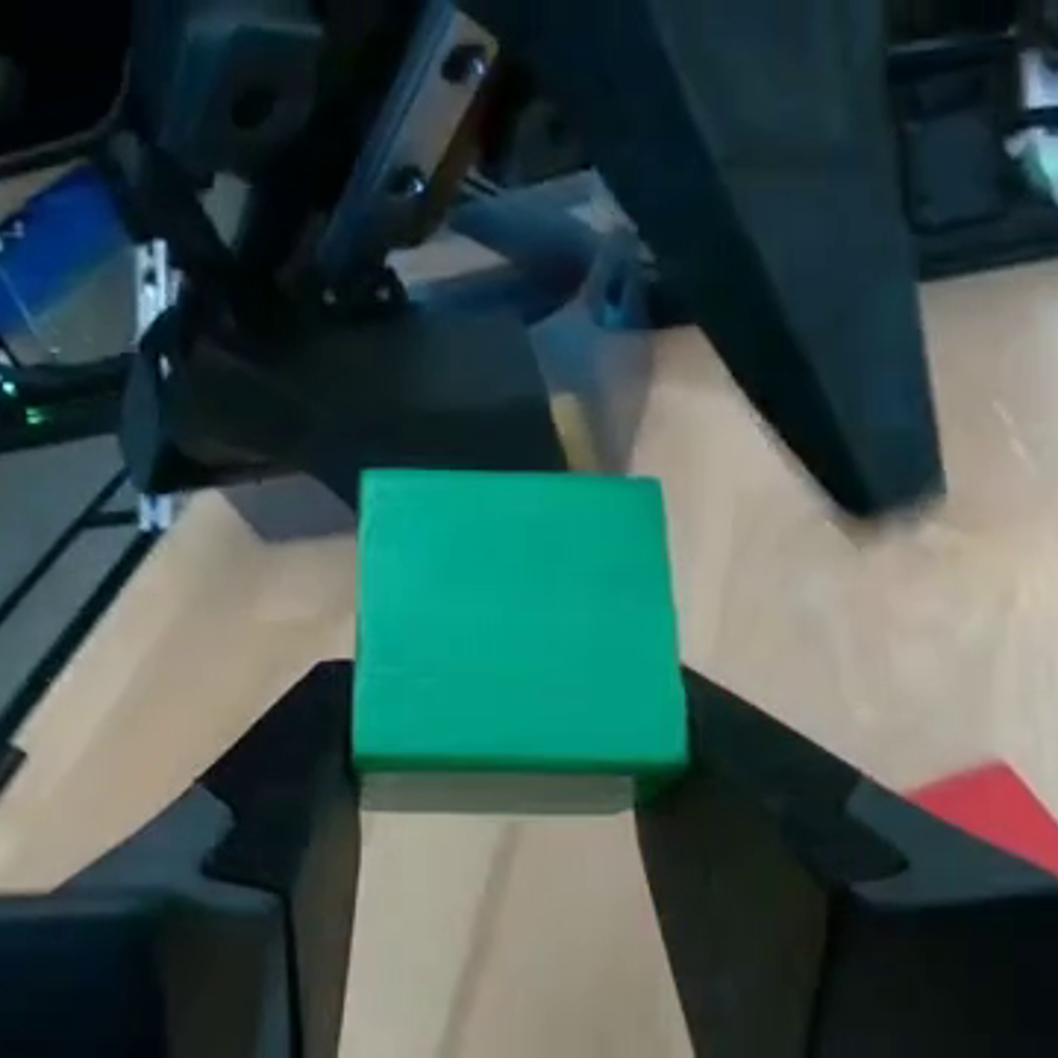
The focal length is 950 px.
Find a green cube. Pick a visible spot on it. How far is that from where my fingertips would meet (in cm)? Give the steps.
Where the fingertips would meet: at (497, 698), depth ~ 10.9 cm
Green cube: at (515, 715), depth ~ 8.5 cm
Ahead = object depth - fingertip depth = 8.5 - 10.9 = -2.4 cm
Right of the fingertips ~ -0.1 cm
Down from the fingertips ~ -0.3 cm
Straight-line distance = sqrt(ahead**2 + right**2 + down**2) = sqrt((-2.4)**2 + (-0.1)**2 + (-0.3)**2) = 2.4 cm
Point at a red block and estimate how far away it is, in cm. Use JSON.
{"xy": [980, 797], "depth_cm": 19.8}
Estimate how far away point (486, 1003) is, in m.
0.228
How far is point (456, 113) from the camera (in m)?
0.130
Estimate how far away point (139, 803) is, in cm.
33.0
